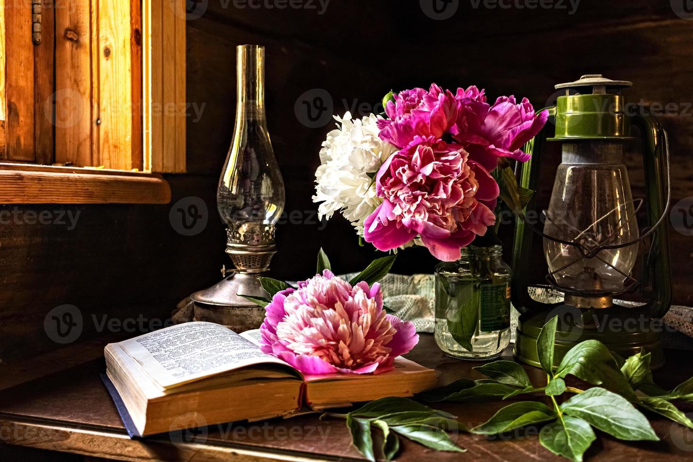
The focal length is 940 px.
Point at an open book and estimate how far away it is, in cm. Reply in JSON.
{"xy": [232, 380], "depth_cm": 67.7}
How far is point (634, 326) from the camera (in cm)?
80.0
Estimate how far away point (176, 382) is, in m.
0.66
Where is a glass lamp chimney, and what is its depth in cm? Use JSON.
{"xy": [250, 172], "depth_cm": 93.6}
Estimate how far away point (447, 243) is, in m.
0.73
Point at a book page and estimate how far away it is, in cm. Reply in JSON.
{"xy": [193, 352], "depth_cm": 71.8}
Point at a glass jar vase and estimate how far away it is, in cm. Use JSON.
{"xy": [472, 304], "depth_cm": 79.3}
